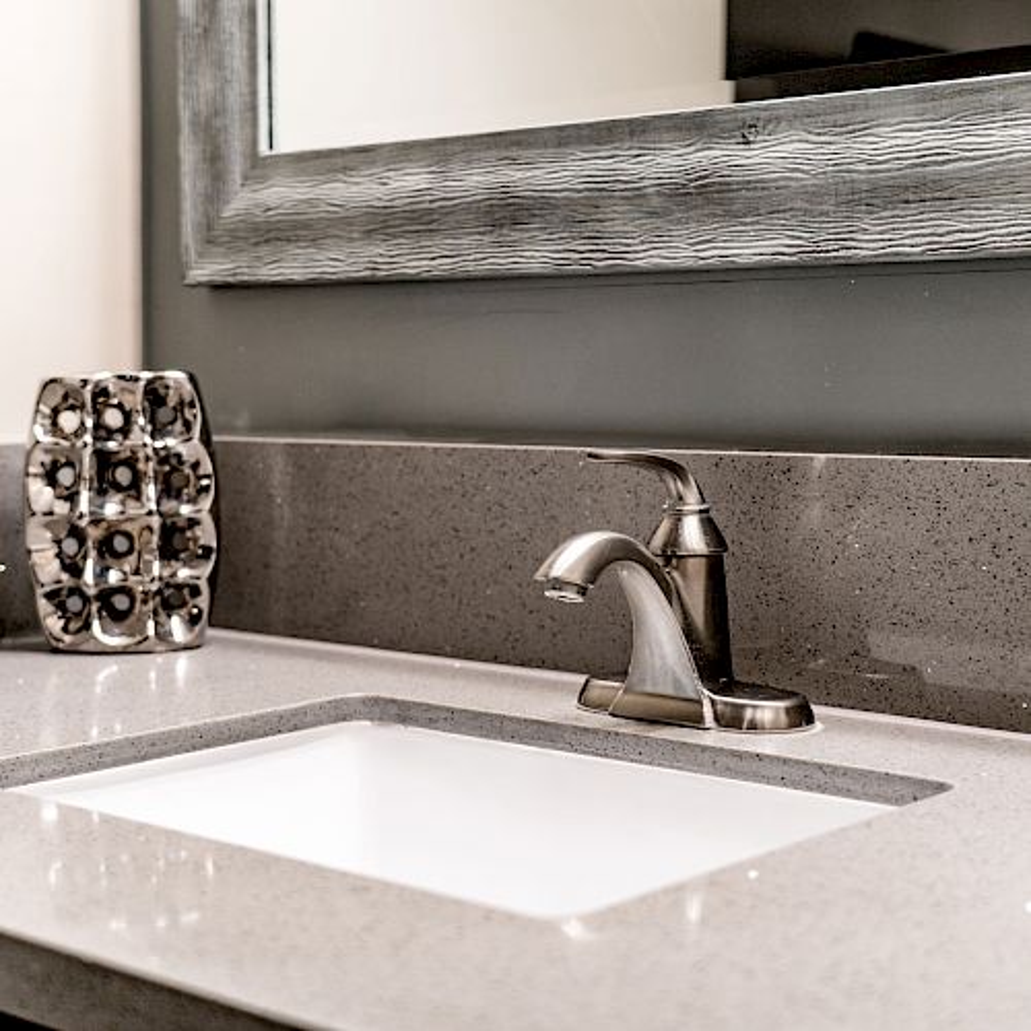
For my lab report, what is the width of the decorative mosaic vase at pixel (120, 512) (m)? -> Close to 0.11 m.
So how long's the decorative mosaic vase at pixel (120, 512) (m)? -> My estimate is 0.16 m.
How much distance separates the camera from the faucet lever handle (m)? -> That's 1.35 m.
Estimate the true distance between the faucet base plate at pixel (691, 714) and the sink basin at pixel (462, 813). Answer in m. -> Around 0.13 m.
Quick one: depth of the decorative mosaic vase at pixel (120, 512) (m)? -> Roughly 1.56 m.
